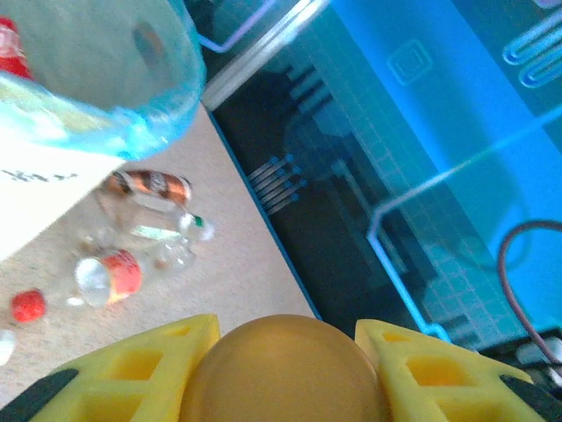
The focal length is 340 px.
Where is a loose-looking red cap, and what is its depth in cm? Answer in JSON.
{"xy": [28, 308], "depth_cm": 33.4}
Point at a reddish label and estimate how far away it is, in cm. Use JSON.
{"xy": [124, 268], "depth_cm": 41.7}
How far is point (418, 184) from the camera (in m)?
0.737
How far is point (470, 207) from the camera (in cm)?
69.5
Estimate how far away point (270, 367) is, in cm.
6.6
